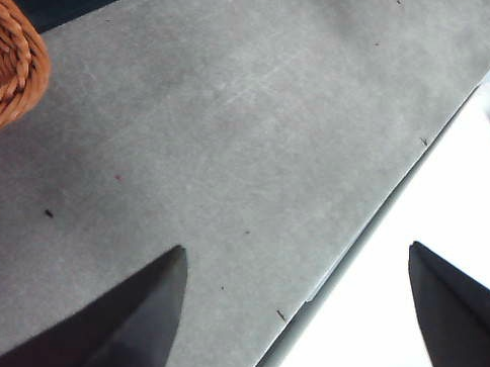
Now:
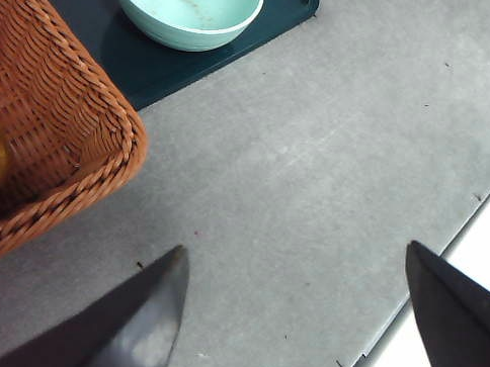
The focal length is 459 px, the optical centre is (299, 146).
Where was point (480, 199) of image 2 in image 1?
[426, 144]
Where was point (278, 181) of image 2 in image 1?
[215, 120]
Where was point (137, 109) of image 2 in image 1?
[39, 29]
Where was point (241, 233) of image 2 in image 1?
[172, 177]
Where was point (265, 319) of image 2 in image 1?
[200, 271]
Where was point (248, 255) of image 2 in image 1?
[180, 201]
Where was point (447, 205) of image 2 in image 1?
[395, 149]
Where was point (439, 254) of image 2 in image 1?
[385, 199]
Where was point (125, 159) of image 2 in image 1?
[20, 85]
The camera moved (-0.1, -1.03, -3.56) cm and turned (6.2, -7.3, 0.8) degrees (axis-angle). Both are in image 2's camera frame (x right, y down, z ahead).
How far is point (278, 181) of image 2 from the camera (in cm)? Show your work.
Match in image 1: (215, 120)
Lens distortion: small
Corrected for the turn = (215, 120) rotated by (-6.2, 7.3, -0.8) degrees = (274, 171)
Disparity in y = 171 - 181 = -10 px
Pixels from centre = 171 - 146 = 25 px
Depth = (focal length · move down - pixels from centre · move ahead) / disparity = (459 · (-1.03) - 25 · (-3.56)) / (-10) = (-472.77 - (-89)) / (-10) = -383.77 / (-10) = 38.4 cm
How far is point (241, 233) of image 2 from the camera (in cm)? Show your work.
Match in image 1: (172, 177)
Lens distortion: small
Corrected for the turn = (172, 177) rotated by (-6.2, 7.3, -0.8) degrees = (233, 227)
Disparity in x = 233 - 241 = -8 px, too small to triangulate
Depth by eye ≈ 34.7 cm
